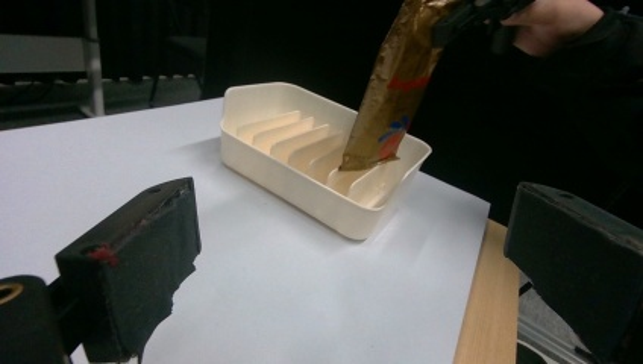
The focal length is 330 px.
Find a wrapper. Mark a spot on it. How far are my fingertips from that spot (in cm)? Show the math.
Where the fingertips would meet: at (351, 201), depth: about 11.2 cm
Wrapper: at (410, 56), depth: about 29.5 cm
Ahead = object depth - fingertip depth = 29.5 - 11.2 = 18.3 cm
Right of the fingertips: about 7.1 cm
Down from the fingertips: about -11.9 cm
Total distance = sqrt(ahead^2 + right^2 + down^2) = sqrt(18.3^2 + 7.1^2 + (-11.9)^2) = 23.0 cm
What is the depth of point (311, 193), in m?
0.346
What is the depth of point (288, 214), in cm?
36.4
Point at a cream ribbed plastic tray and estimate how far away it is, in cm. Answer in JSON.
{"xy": [287, 126], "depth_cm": 41.3}
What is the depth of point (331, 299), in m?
0.277
